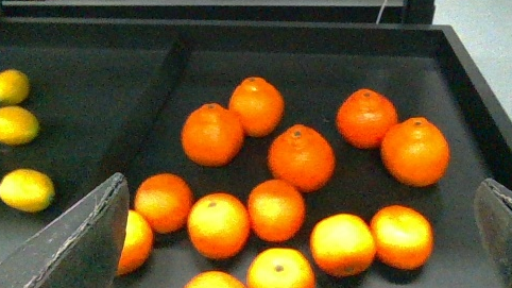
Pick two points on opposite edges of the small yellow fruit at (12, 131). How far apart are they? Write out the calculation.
True size ≈ 7.0 cm
Edge pixels: (12, 106), (12, 145)
Size in the image = 145 - 106 = 39 px
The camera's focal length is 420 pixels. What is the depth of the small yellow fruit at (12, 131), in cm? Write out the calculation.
Depth = focal length · true size / size in the image = 420 · 7.0 / 39 = 75.4 cm
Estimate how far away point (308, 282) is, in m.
0.459
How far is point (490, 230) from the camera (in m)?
0.094
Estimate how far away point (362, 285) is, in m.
0.500
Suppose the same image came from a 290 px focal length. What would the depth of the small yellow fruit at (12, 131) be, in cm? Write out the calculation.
Depth = focal length · true size / size in the image = 290 · 7.0 / 39 = 52.1 cm
